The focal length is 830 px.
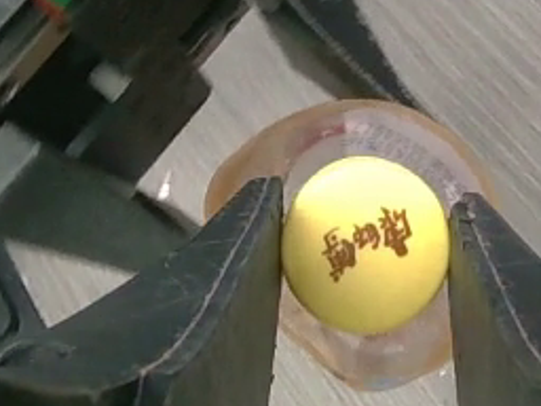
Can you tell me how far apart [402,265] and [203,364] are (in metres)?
0.06

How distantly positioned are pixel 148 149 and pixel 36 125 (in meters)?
0.05

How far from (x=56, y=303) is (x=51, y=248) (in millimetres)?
339

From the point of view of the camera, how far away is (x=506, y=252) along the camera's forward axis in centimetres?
10.7

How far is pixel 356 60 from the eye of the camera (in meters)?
0.22

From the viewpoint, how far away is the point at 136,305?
0.09 metres

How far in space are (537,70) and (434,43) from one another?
0.213 ft

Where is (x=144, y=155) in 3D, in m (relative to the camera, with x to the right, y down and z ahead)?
(-0.036, -0.015, 0.250)

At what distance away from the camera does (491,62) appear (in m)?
0.48

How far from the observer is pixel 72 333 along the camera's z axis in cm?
8.7

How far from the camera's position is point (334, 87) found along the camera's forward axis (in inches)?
9.46

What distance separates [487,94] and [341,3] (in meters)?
0.28

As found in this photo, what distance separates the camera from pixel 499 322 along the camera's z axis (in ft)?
0.28

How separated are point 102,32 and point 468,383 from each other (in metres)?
0.12

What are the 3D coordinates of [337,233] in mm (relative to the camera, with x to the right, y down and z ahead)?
(11, 5, 137)

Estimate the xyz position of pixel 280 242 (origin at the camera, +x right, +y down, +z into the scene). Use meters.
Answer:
(0.002, 0.006, 0.139)

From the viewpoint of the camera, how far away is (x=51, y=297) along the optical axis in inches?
20.49

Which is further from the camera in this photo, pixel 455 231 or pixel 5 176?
pixel 5 176

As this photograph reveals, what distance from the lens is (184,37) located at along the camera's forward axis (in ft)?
0.75
